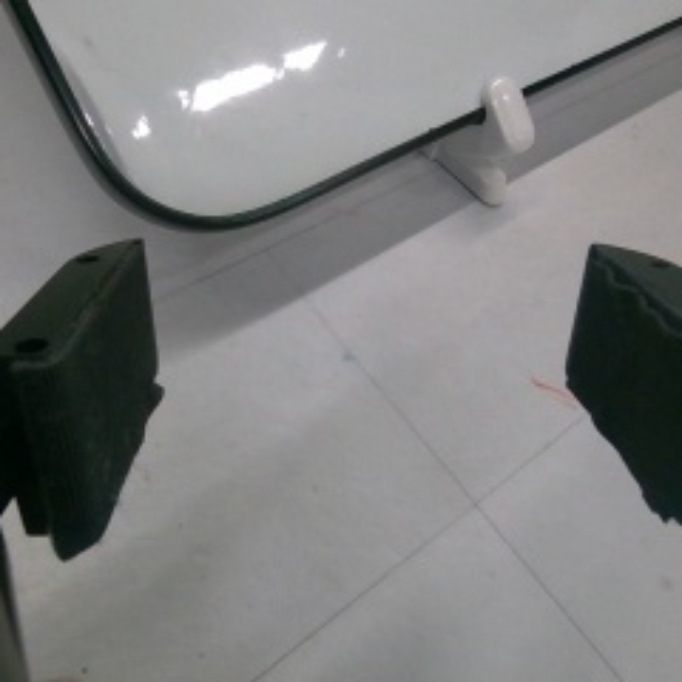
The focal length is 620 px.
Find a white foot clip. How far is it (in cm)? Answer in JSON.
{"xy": [475, 149], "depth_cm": 19.1}
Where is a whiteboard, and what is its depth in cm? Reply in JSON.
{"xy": [237, 100], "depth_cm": 14.4}
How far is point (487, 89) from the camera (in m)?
0.177
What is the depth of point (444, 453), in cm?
15.5
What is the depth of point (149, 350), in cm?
10.5
